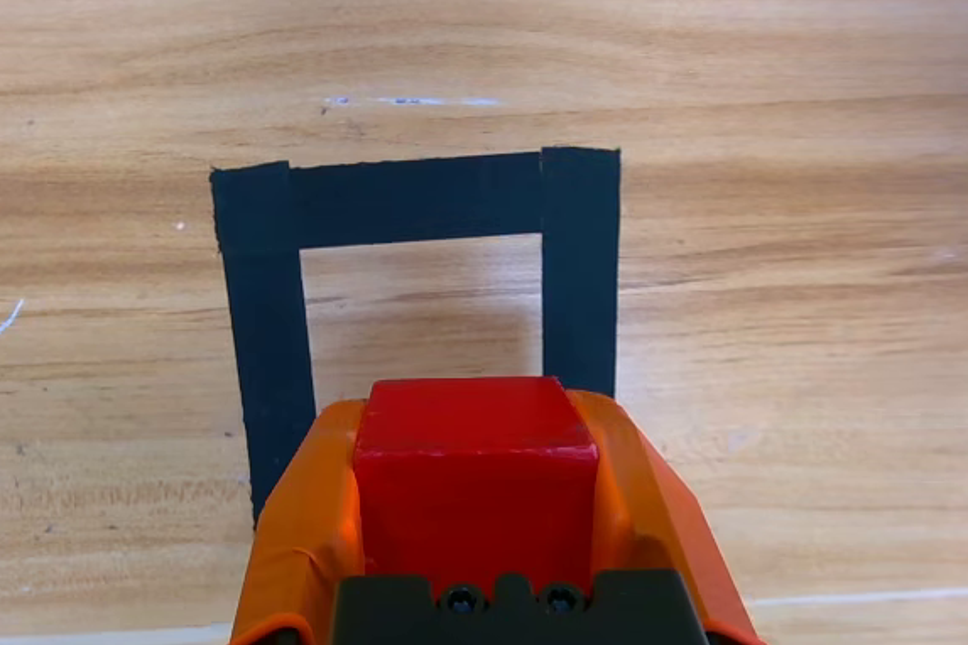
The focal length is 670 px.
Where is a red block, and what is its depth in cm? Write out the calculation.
Location: (473, 470)
Edge pixels: (358, 487), (593, 487)
Span in the image = 593 − 358 = 235 px
Physical span ≈ 3.9 cm
Distance = focal length × physical span ÷ span in the image = 670 × 3.9 ÷ 235 = 11.1 cm
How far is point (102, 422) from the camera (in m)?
0.182
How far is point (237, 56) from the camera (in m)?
0.159
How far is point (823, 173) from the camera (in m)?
0.167
